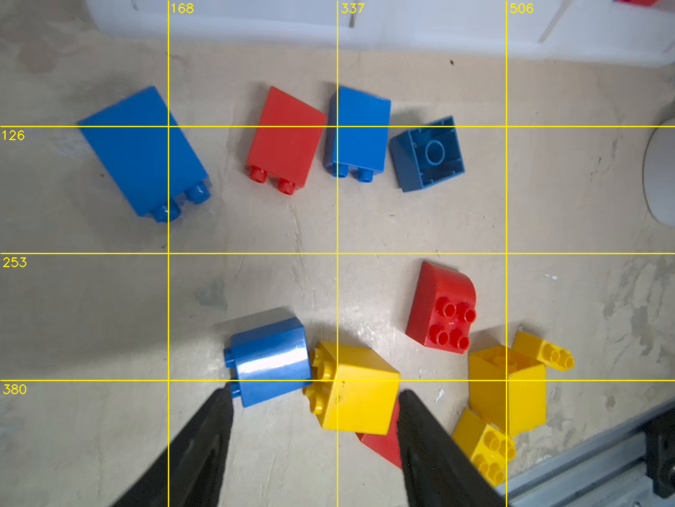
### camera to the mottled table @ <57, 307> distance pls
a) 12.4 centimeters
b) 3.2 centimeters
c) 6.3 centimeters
a

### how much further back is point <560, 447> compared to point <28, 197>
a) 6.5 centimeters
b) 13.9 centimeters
b

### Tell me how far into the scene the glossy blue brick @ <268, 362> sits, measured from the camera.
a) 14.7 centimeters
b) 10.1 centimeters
a

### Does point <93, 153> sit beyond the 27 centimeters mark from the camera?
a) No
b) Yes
a

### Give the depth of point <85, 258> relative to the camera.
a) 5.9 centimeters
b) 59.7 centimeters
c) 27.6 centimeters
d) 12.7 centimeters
d

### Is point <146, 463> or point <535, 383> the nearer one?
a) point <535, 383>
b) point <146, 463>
b

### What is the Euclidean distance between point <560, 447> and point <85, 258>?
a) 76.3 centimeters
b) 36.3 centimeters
b

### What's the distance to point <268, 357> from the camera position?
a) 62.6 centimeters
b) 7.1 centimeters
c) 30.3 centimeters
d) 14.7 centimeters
d

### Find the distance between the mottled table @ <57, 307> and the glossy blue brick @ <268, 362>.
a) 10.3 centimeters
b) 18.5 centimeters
a

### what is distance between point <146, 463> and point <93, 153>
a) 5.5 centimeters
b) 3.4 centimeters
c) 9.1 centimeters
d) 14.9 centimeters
d

